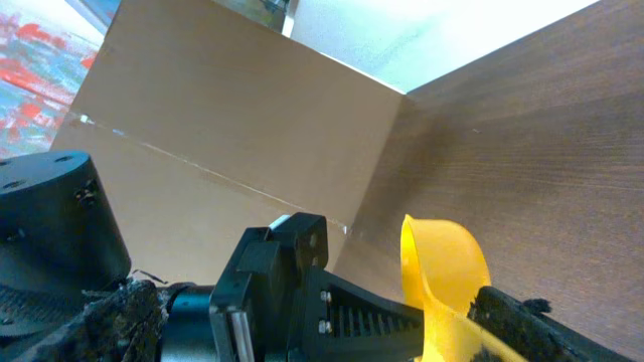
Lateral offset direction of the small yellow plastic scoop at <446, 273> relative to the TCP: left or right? right
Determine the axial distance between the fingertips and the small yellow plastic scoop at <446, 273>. around 28 mm
